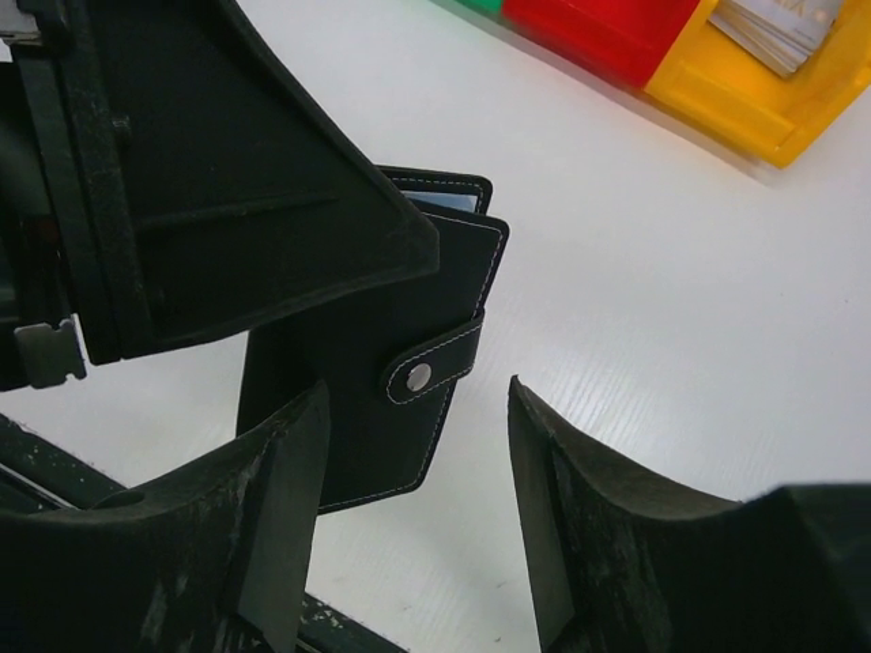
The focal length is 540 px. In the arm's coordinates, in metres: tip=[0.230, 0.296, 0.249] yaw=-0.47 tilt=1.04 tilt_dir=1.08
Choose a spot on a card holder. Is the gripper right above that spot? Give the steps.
Card holder: at (368, 442)
Spot straight below the gripper: (417, 402)
Error right in the picture ~ -0.016 m
Error up in the picture ~ -0.013 m
Picture right, in the arm's axes = (cos(yaw), sin(yaw)) = (cos(-0.47), sin(-0.47)) = (0.892, -0.453)
Picture up, in the arm's axes = (-sin(yaw), cos(yaw)) = (0.453, 0.892)
Move = error right * picture right + error up * picture up = -0.016 * (0.892, -0.453) + (-0.013) * (0.453, 0.892) = (-0.020, -0.004) m
Target = tip + move = (0.230, 0.296) + (-0.020, -0.004) = (0.210, 0.292) m
Distance to move = sqrt((-0.020)**2 + (-0.004)**2) = 0.02040 m
Lined up (within 0.02 m)? 0.02040 >= 0.02, so no
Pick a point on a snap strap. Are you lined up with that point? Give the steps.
Snap strap: at (432, 367)
Spot straight below the gripper: (417, 402)
Error right in the picture ~ 0.004 m
Error up in the picture ~ 0.010 m
Picture right, in the arm's axes = (cos(yaw), sin(yaw)) = (cos(-0.47), sin(-0.47)) = (0.892, -0.453)
Picture up, in the arm's axes = (-sin(yaw), cos(yaw)) = (0.453, 0.892)
Move = error right * picture right + error up * picture up = 0.004 * (0.892, -0.453) + 0.010 * (0.453, 0.892) = (0.008, 0.007) m
Target = tip + move = (0.230, 0.296) + (0.008, 0.007) = (0.238, 0.303) m
Distance to move = sqrt(0.008**2 + 0.007**2) = 0.011 m
Lined up (within 0.02 m)? 0.011 < 0.02, so yes
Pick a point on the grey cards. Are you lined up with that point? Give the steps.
Grey cards: at (783, 29)
Spot straight below the gripper: (417, 402)
Error right in the picture ~ 0.277 m
Error up in the picture ~ 0.282 m
Picture right, in the arm's axes = (cos(yaw), sin(yaw)) = (cos(-0.47), sin(-0.47)) = (0.892, -0.453)
Picture up, in the arm's axes = (-sin(yaw), cos(yaw)) = (0.453, 0.892)
Move = error right * picture right + error up * picture up = 0.277 * (0.892, -0.453) + 0.282 * (0.453, 0.892) = (0.375, 0.126) m
Target = tip + move = (0.230, 0.296) + (0.375, 0.126) = (0.605, 0.422) m
Distance to move = sqrt(0.375**2 + 0.126**2) = 0.396 m
Lined up (within 0.02 m)? 0.396 >= 0.02, so no
